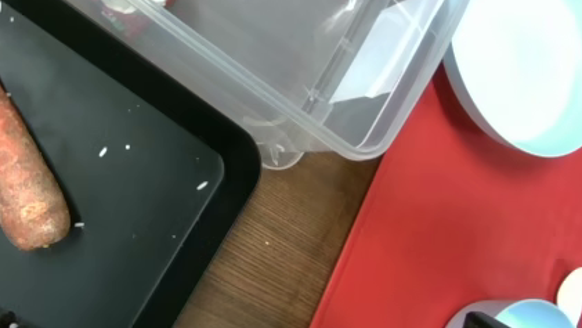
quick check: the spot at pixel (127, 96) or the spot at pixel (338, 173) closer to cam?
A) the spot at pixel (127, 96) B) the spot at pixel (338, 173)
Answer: A) the spot at pixel (127, 96)
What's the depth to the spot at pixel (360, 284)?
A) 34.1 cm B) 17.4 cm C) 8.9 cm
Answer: A) 34.1 cm
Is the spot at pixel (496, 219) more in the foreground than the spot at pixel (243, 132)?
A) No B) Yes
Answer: A) No
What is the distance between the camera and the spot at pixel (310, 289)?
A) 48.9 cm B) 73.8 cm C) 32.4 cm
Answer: C) 32.4 cm
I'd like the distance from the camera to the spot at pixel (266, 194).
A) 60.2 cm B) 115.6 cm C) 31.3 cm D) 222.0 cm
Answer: C) 31.3 cm
